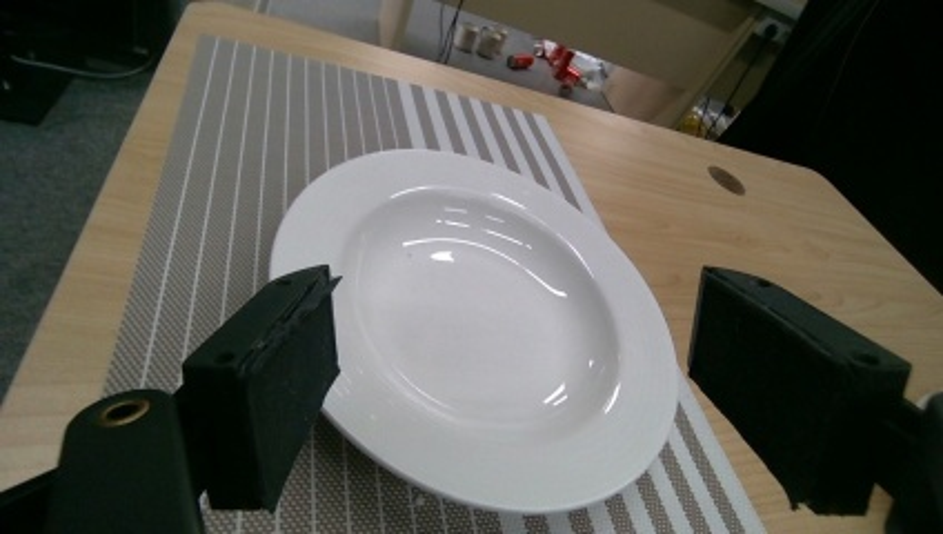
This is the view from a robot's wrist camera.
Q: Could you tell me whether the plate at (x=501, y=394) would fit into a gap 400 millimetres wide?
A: Yes
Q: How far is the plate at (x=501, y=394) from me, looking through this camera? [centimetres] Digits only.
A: 24.3
